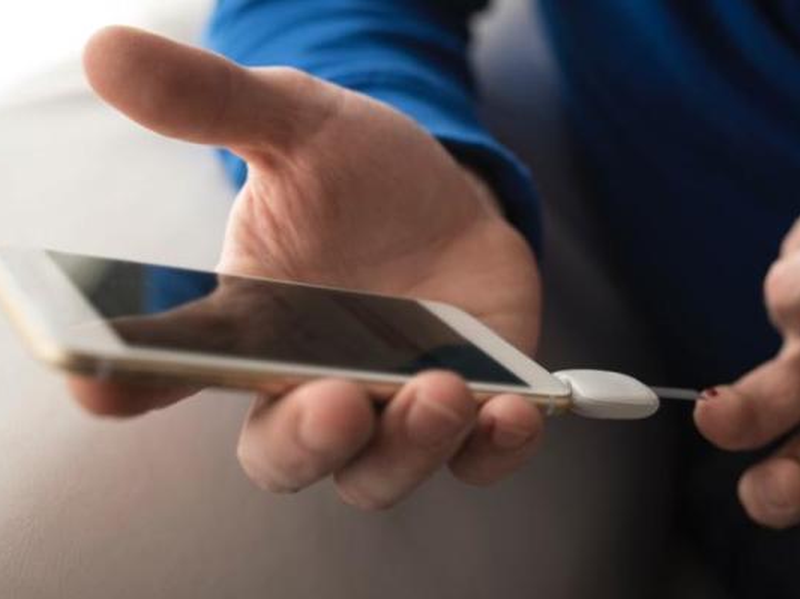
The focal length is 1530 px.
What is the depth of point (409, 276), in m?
0.40
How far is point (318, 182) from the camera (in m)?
0.38
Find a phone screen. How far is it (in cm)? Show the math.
Location: (273, 319)
Endpoints: (53, 260), (521, 382)
Size in pixels = √((521 - 53)² + (382 - 260)²) = 484 px
Physical size ≈ 10.3 cm
Depth = focal length × physical size / size in pixels = 1530 × 10.3 / 484 = 32.6 cm
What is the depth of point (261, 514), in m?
0.39
